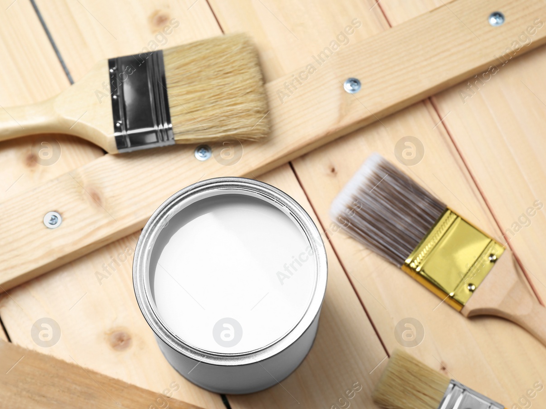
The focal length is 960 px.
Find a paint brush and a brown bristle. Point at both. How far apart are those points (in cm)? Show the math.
Paint brush: pixel (472, 272), depth ~ 61.4 cm
Brown bristle: pixel (385, 210), depth ~ 61.9 cm
Difference in the image plane ~ 6.8 cm
Depth difference = 61.9 - 61.4 = 0.5 cm
Total distance = sqrt(difference in the image plane**2 + depth difference**2) = sqrt(6.8**2 + 0.5**2) = 6.8 cm
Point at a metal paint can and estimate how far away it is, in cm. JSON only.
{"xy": [231, 283], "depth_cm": 53.3}
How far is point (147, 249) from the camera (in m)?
0.53
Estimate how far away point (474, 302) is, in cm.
61.1
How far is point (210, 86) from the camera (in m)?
0.61
